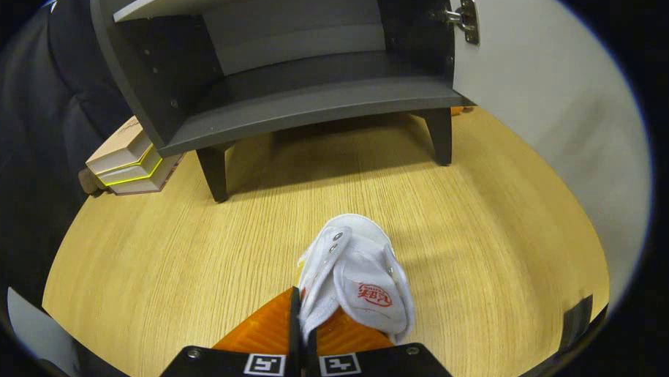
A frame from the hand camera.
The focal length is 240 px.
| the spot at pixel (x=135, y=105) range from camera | 16.6 centimeters |
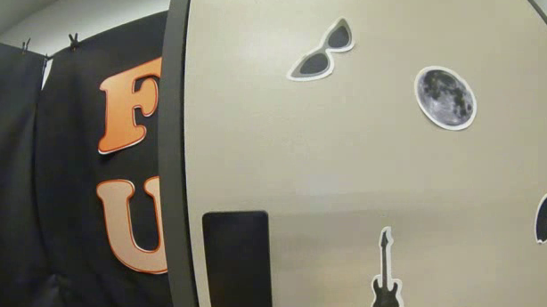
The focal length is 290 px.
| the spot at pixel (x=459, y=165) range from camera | 14.2 centimeters |
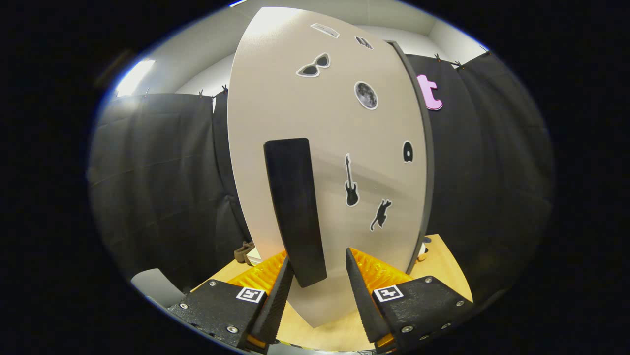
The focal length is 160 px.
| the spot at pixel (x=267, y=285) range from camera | 8.2 centimeters |
